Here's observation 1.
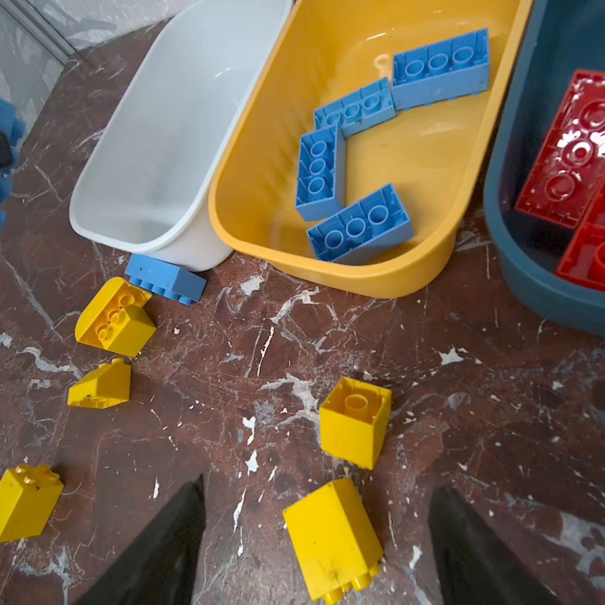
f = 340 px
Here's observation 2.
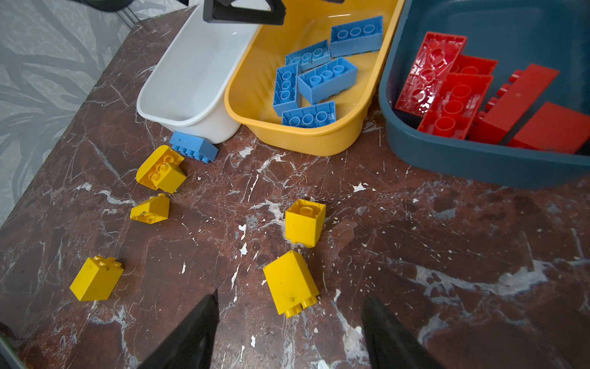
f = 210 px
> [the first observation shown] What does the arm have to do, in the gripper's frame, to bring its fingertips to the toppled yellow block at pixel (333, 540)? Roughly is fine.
Right by 1 centimeter, down by 8 centimeters and forward by 4 centimeters
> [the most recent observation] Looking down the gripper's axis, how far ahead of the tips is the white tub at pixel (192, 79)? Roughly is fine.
Approximately 35 centimeters
